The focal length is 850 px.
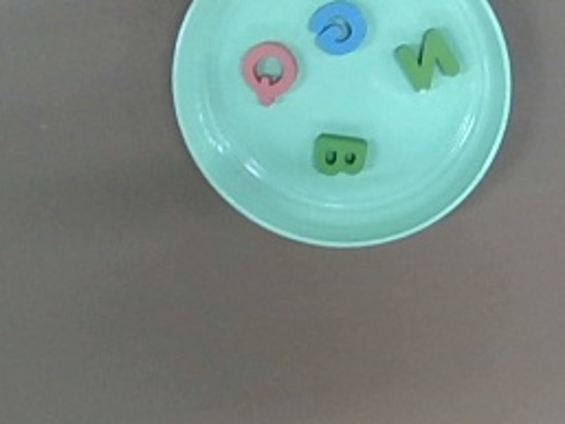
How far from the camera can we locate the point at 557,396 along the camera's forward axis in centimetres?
57.9

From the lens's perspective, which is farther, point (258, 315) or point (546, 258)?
point (258, 315)

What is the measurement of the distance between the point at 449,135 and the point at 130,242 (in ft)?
0.724

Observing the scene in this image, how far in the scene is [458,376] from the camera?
585 mm

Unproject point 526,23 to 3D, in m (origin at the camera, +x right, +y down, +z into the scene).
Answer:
(0.145, -0.113, 0.487)

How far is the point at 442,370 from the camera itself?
0.584 meters

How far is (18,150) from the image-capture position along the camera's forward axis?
22.40 inches

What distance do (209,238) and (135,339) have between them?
0.094 metres

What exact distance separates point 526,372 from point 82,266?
30.7 cm

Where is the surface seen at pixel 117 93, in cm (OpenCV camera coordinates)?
(-10.0, -7.4, 54.5)

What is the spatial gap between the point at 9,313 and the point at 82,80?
17.6 centimetres

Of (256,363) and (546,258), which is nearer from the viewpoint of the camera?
(546,258)

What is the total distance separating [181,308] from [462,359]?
7.61 inches

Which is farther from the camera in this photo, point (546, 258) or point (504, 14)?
point (546, 258)

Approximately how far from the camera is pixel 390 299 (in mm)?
570

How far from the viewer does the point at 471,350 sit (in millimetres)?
575

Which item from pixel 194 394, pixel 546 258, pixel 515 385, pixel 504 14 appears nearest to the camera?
pixel 504 14

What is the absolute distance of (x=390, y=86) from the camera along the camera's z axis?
1.678ft

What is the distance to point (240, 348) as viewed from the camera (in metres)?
0.601

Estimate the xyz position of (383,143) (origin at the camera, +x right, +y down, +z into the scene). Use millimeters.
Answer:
(63, -42, 526)

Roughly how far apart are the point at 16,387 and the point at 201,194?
0.667 ft

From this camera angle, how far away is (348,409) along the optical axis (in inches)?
23.91

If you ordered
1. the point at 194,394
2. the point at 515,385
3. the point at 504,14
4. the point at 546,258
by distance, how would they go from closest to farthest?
the point at 504,14 → the point at 546,258 → the point at 515,385 → the point at 194,394
